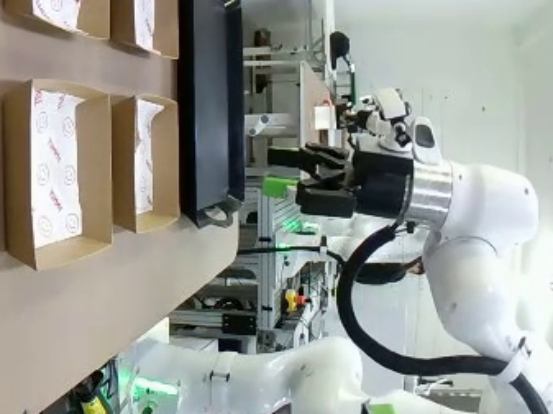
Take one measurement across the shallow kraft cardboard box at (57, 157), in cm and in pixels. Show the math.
Real size ~ 15.7 cm
Edges: (56, 81), (59, 264)
Size in pixels = sqrt((59 - 56)**2 + (264 - 81)**2) = 183 px
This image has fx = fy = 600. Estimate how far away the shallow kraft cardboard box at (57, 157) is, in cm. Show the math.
Depth = focal length * real size / size in pixels = 600 * 15.7 / 183 = 51.5 cm
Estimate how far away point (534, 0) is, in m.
3.689
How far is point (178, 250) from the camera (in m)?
0.807
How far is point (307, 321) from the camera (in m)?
2.870
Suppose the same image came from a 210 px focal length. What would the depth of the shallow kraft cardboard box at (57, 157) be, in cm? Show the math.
Depth = focal length * real size / size in pixels = 210 * 15.7 / 183 = 18.0 cm
